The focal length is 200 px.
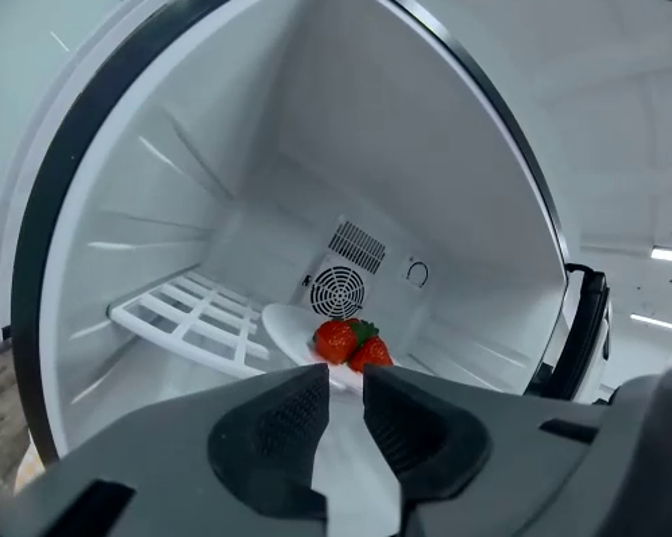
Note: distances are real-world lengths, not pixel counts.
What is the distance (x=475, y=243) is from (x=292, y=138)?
9.56 inches

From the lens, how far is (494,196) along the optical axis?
13.7 cm

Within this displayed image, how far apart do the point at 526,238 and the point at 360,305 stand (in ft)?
0.74

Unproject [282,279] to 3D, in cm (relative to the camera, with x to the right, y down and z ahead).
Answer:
(-6.8, 1.5, 25.7)

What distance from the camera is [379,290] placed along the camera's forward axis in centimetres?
31.0

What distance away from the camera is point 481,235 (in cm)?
19.6

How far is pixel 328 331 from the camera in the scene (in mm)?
149

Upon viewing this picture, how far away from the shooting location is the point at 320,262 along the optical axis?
0.27m

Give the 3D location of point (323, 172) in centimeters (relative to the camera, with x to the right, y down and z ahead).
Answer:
(-1.6, -12.0, 23.8)

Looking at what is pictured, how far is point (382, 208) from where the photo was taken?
26.3 centimetres

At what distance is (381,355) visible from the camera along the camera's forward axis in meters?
0.15

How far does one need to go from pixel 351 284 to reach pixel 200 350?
21.9 cm

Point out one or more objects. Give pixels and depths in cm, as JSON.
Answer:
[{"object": "strawberries", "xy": [351, 342], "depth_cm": 15.0}]

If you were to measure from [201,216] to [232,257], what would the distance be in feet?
0.32

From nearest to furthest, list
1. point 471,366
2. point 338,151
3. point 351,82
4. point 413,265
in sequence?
point 351,82, point 338,151, point 471,366, point 413,265

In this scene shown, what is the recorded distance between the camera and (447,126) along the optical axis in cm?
10.5

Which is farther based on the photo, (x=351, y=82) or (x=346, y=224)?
(x=346, y=224)

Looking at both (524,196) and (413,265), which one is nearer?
(524,196)
